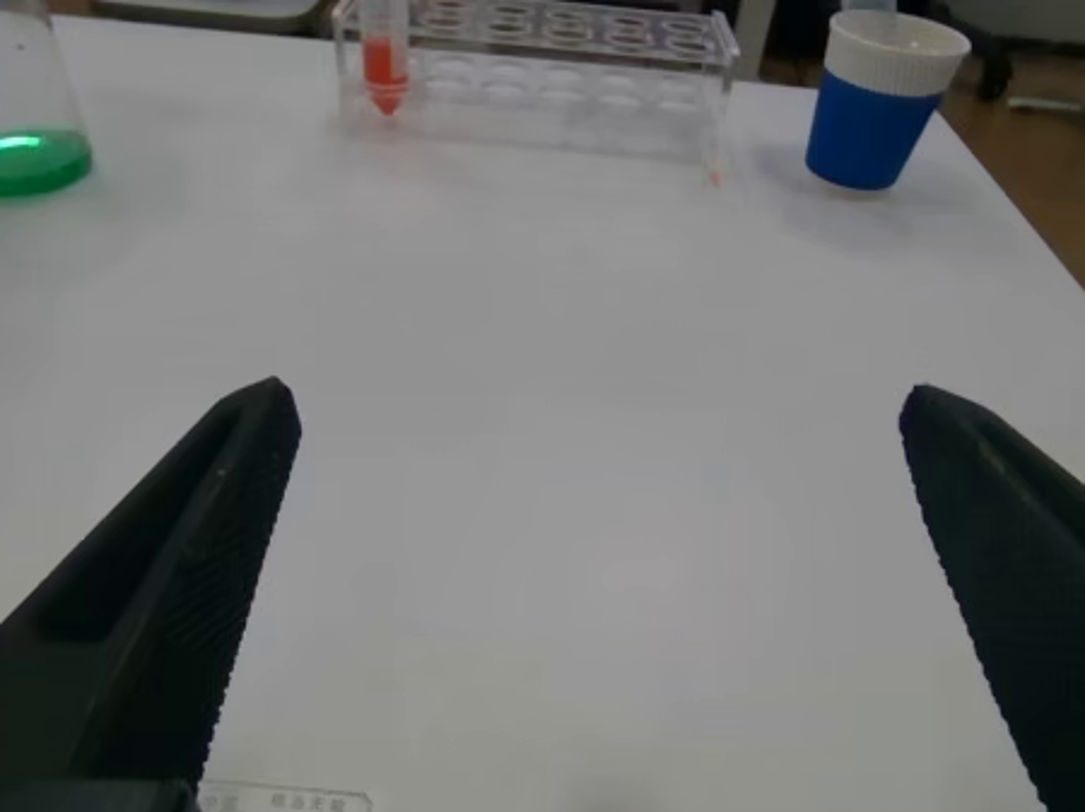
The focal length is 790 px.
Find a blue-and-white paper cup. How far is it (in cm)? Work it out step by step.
Position in the image: (893, 51)
Edge pixels: (820, 90), (932, 110)
Size in pixels = sqrt((932 - 820)^2 + (110 - 90)^2) = 114 px
True size: about 6.4 cm
Depth = focal length * true size / size in pixels = 790 * 6.4 / 114 = 44.4 cm
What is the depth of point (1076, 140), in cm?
252.3
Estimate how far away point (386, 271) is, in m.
0.399
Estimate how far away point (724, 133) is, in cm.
54.7
